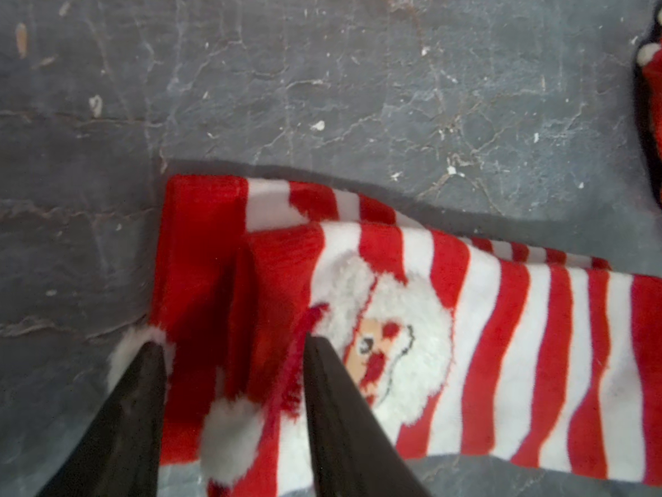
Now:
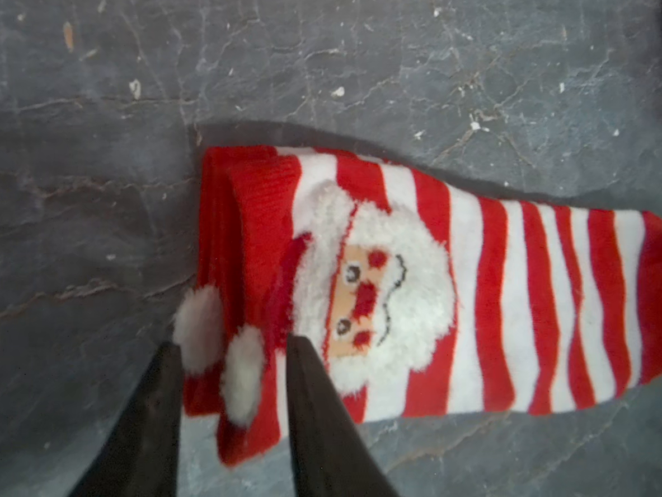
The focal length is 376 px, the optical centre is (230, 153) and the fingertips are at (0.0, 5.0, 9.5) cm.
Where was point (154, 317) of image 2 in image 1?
[96, 361]
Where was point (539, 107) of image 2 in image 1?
[514, 156]
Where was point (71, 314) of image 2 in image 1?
out of view
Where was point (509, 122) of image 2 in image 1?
[484, 169]
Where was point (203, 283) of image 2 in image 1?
[151, 323]
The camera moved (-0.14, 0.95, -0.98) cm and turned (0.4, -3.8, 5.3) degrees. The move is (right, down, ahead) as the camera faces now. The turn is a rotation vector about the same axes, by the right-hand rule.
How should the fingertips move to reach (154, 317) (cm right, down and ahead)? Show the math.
Same point in image 1: (96, 361)
Lens distortion: small
Without the rotation = (96, 361) rotated by (-0.4, 3.8, -5.3) degrees = (142, 371)
Parallax in y = 371 - 317 = 54 px
Pixels from centre = 371 - 153 = 218 px
Depth = (focal length × move down - pixels from centre × move ahead) / parallax = (376 × 0.95 - 218 × (-0.98)) / 54 = (357.2 - (-213.64)) / 54 = 570.84 / 54 = 10.6 cm
Right of the camera ≈ -2.1 cm
Down from the camera ≈ 4.4 cm
Offset = (right, down, depth) - fingertips = (-2.1, 4.4, 10.6) - (0.0, 5.0, 9.5) = (-2.1, -0.6, 1.1) cm
Between the fingers? maybe
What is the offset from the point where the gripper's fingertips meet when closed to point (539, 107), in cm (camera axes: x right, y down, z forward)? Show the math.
Same point in image 1: (514, 156)
Lens distortion: small, but non-square pixels can throw off triangulation
Estimated depth ≈ 17.6 cm
Right of the camera ≈ 14.5 cm
Down from the camera ≈ -2.0 cm
Offset = (right, down, depth) - fingertips = (14.5, -2.0, 17.6) - (0.0, 5.0, 9.5) = (14.5, -7.0, 8.1) cm
Between the fingers? no
